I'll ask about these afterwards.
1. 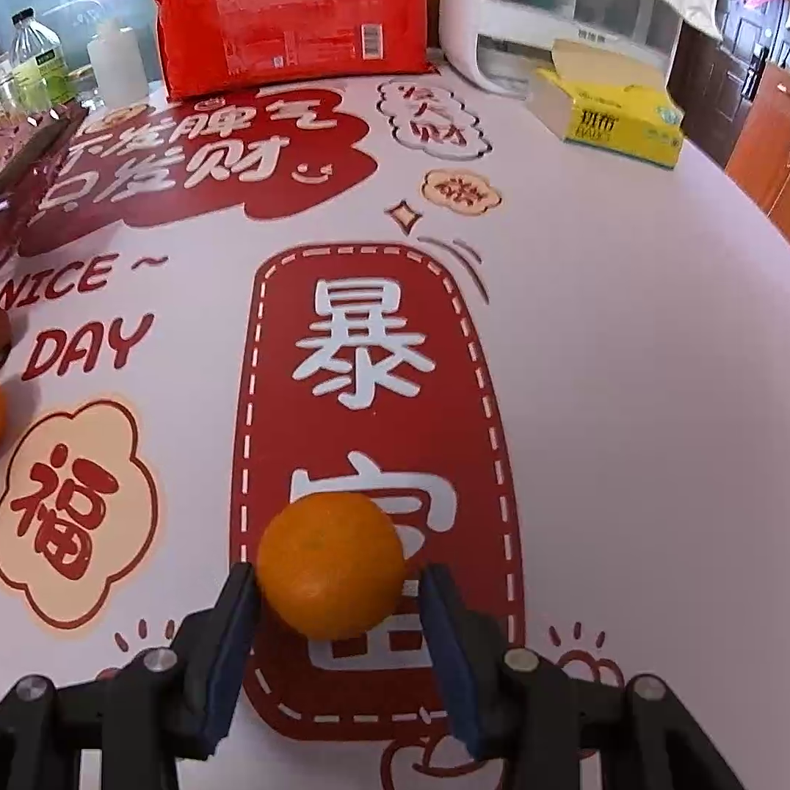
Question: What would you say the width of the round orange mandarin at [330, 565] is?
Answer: 3.8cm

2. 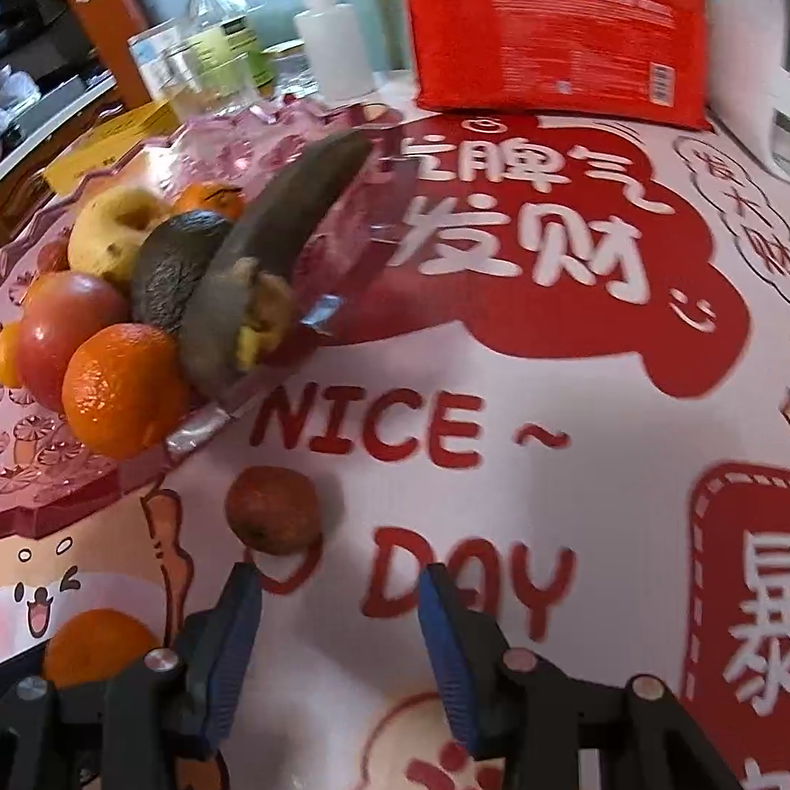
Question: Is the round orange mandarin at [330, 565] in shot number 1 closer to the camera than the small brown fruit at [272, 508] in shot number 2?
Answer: yes

